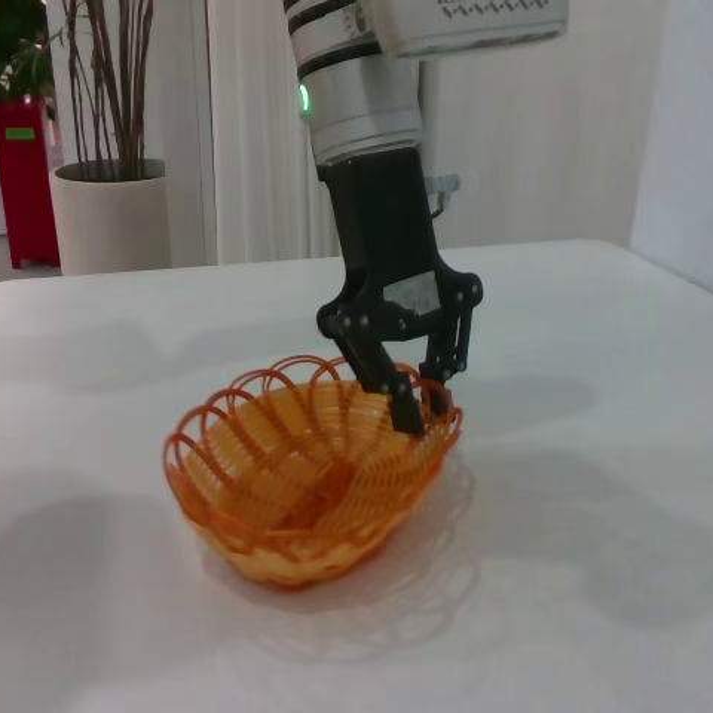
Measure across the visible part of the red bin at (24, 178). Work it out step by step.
True size ≈ 55.3 cm
Edge pixels: (15, 98), (31, 262)
Size in pixels = √((31 − 15)² + (262 − 98)²) = 165 px
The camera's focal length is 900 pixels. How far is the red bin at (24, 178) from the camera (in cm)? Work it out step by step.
Depth = focal length × true size ÷ size in pixels = 900 × 55.3 ÷ 165 = 301.6 cm
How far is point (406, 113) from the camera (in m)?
0.39
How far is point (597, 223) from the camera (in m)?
0.95
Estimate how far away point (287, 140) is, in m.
1.68
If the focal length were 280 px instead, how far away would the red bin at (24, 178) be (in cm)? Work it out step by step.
Depth = focal length × true size ÷ size in pixels = 280 × 55.3 ÷ 165 = 93.8 cm
